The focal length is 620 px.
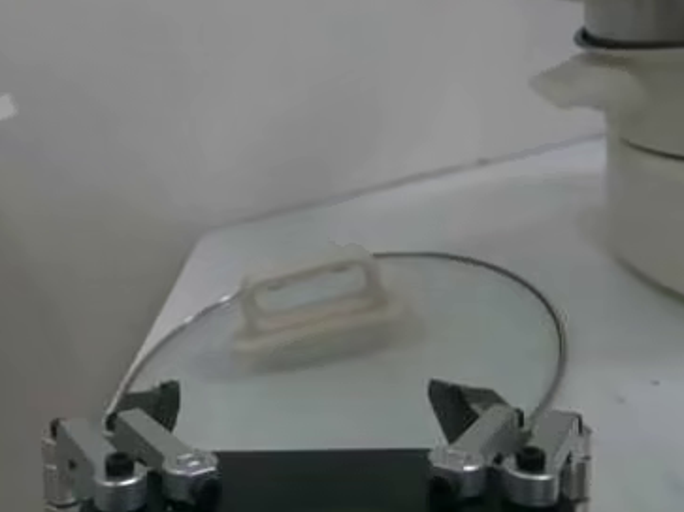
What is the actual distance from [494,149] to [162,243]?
398 mm

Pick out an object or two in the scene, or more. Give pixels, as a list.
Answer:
- glass lid [419,347]

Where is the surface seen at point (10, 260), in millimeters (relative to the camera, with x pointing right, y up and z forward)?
(-421, -6, 744)

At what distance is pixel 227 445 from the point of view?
349 mm

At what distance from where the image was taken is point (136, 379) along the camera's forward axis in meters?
0.441

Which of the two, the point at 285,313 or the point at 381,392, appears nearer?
the point at 381,392

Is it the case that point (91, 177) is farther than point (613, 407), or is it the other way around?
point (91, 177)

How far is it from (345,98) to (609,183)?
0.332 meters

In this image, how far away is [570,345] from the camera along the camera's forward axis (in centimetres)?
36.9

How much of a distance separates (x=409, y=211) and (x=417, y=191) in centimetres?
5.7

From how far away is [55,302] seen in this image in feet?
2.518

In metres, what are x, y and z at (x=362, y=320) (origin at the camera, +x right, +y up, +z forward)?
(0.011, -0.040, 0.392)

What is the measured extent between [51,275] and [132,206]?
0.150m

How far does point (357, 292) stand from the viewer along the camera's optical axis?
0.398 meters

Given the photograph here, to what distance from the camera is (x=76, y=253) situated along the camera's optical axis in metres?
0.741

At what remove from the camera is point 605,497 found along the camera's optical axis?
0.882 feet

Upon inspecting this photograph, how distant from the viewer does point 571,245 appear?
1.572ft

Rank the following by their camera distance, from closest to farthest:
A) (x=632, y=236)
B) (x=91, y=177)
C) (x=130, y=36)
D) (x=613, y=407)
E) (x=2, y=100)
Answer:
(x=613, y=407), (x=632, y=236), (x=2, y=100), (x=130, y=36), (x=91, y=177)
